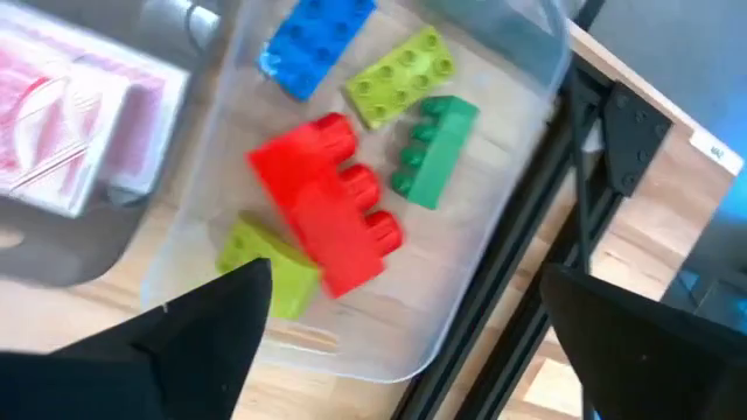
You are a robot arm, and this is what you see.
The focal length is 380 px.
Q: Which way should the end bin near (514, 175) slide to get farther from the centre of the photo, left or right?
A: Right
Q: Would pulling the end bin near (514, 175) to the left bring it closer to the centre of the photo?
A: Yes
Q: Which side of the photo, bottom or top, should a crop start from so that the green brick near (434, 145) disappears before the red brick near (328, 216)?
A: Top
